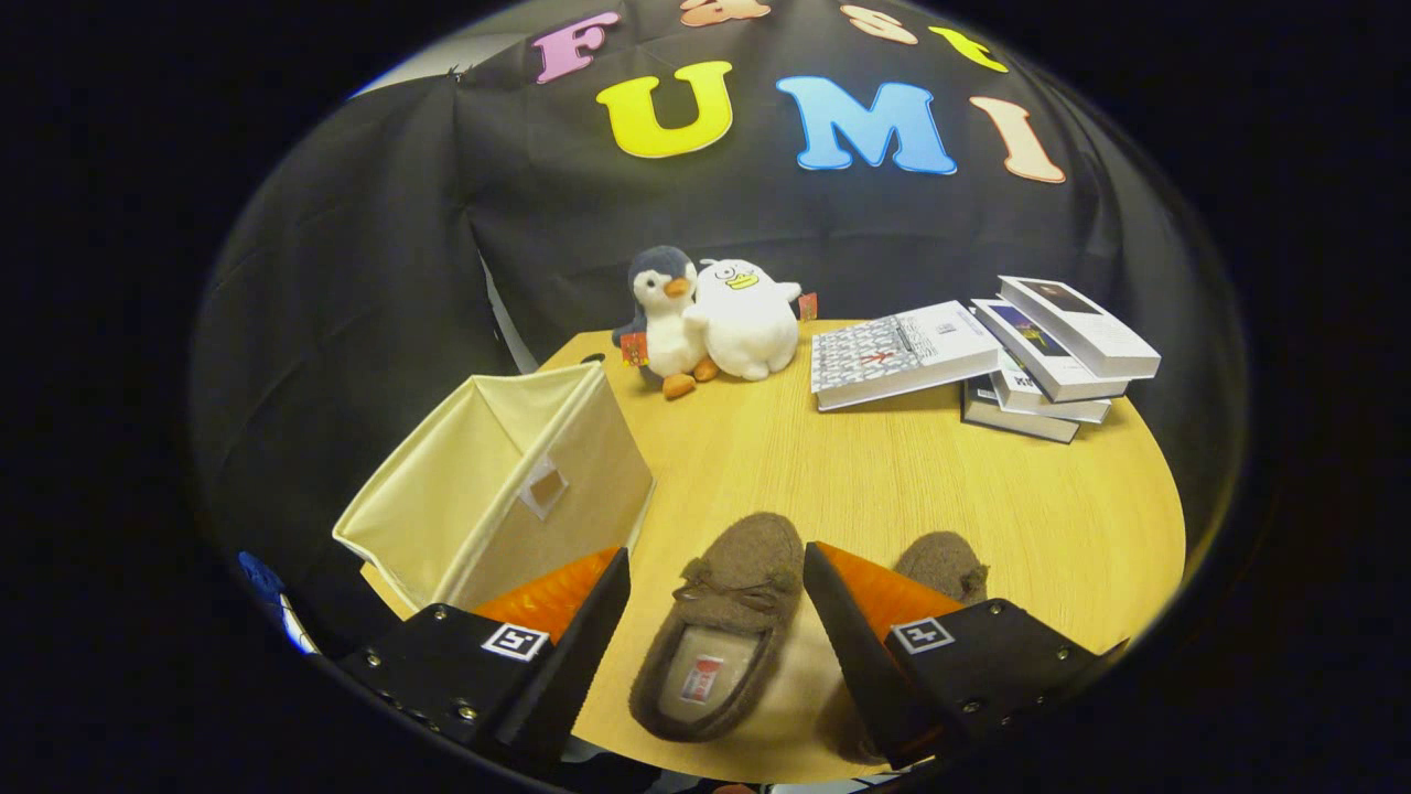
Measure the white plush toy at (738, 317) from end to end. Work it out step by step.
Actual size ~ 15.7 cm
Endpoints: (695, 303), (797, 337)
Size in pixels = sqrt((797 - 695)**2 + (337 - 303)**2) = 108 px
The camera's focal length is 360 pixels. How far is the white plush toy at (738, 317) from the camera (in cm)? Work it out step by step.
Distance from the camera = focal length * actual size / size in pixels = 360 * 15.7 / 108 = 52.3 cm
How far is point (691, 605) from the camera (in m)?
0.21
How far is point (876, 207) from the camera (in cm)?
58.3
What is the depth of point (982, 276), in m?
0.60
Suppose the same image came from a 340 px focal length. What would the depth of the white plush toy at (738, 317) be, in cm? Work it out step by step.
Distance from the camera = focal length * actual size / size in pixels = 340 * 15.7 / 108 = 49.4 cm
